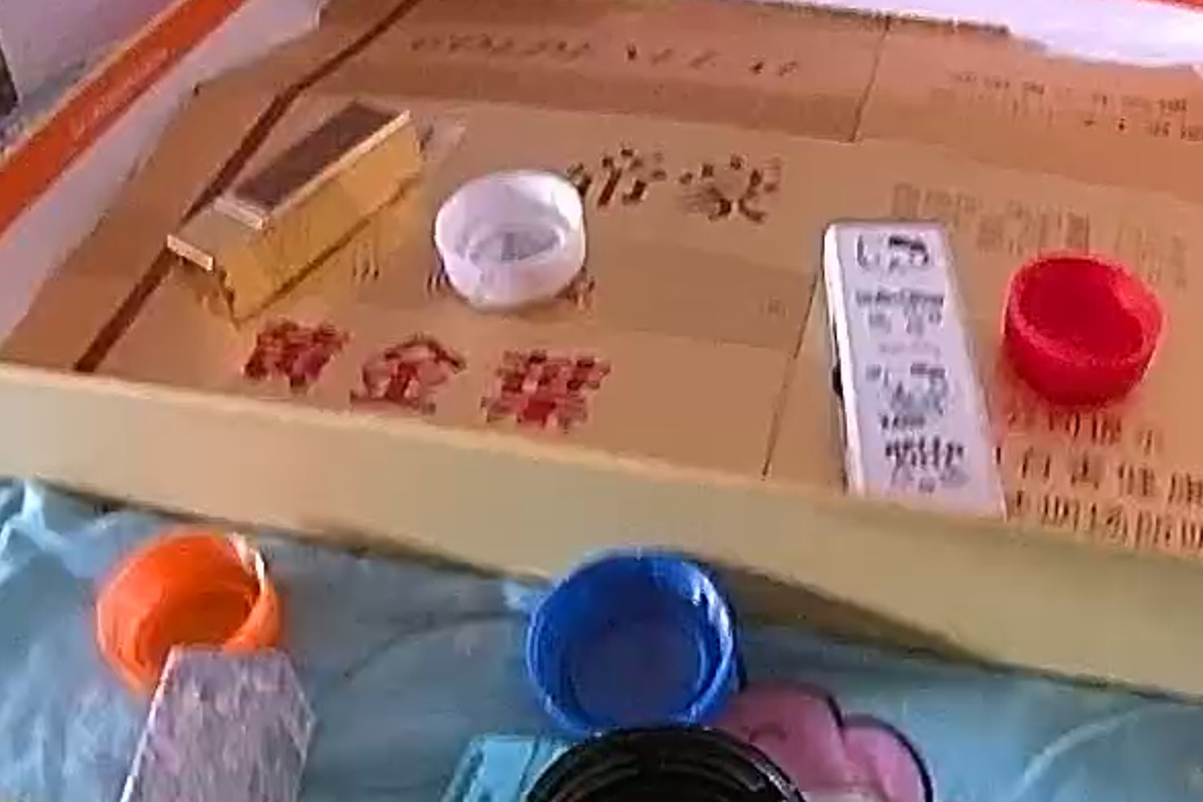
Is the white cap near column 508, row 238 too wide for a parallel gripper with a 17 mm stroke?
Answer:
yes
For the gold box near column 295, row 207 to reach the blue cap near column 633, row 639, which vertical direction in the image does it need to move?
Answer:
down
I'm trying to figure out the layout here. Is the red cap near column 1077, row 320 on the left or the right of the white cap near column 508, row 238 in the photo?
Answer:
right
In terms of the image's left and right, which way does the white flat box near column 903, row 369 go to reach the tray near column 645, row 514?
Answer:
left
